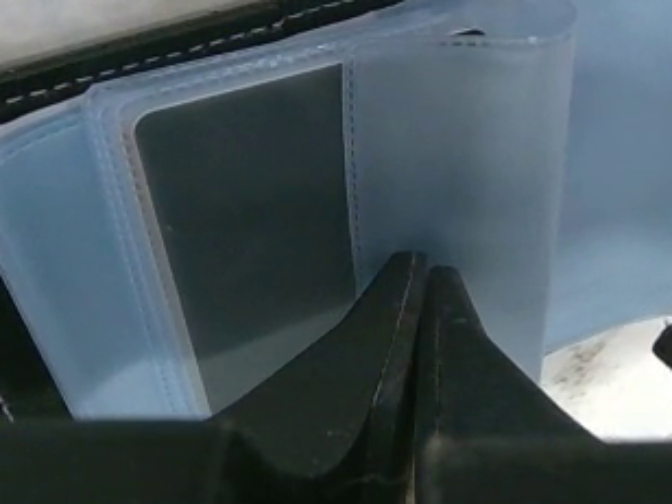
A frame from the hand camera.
Input: Which one's further back, the point at <566, 315> or the point at <315, 158>?
Output: the point at <566, 315>
Input: Need to know how much deeper the point at <640, 422> is than the point at <666, 105>. Roughly is fine.
Output: 0.10 m
Input: Would the point at <254, 400> be more than 0.037 m from the camera in this shot? Answer yes or no.
Output: yes
